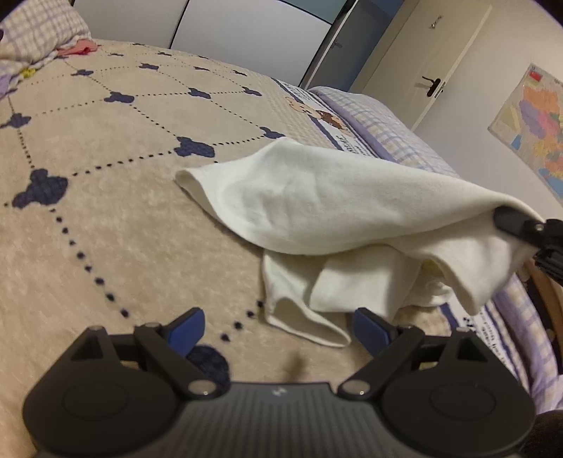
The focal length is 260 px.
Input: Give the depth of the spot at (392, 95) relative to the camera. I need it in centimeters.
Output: 182.9 cm.
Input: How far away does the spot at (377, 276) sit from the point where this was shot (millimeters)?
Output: 204 mm.
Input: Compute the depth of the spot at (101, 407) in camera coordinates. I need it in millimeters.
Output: 44 mm.
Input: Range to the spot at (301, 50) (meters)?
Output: 1.311 m.
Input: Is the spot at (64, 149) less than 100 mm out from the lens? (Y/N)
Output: N.
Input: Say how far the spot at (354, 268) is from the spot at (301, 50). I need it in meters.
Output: 1.671 m.
